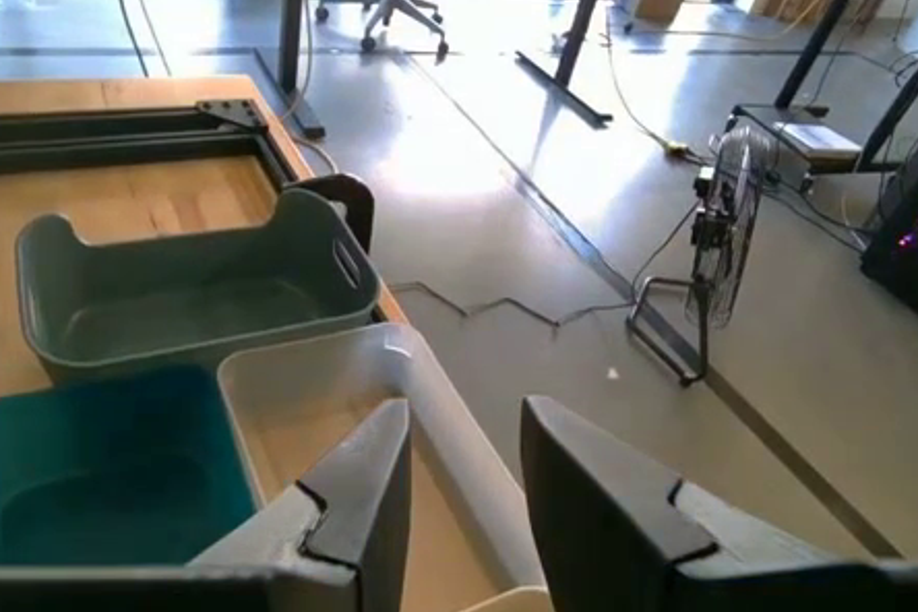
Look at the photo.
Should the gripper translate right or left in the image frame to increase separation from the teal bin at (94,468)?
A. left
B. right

B

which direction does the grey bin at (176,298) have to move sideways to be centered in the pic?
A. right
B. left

A

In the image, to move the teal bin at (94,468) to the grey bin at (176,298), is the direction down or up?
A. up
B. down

A

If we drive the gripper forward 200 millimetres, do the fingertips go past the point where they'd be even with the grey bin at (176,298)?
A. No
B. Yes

A

